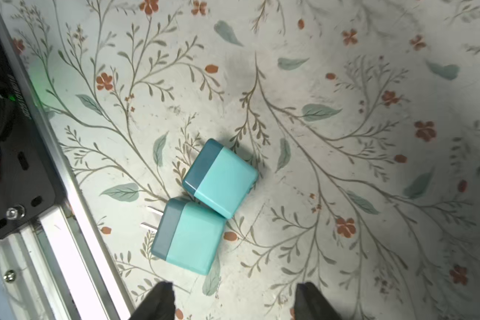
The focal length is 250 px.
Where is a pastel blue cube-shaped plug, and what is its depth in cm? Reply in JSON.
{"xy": [220, 178], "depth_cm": 18.1}
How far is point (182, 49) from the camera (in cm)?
22.0
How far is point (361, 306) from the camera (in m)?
0.191
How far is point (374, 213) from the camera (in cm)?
19.6
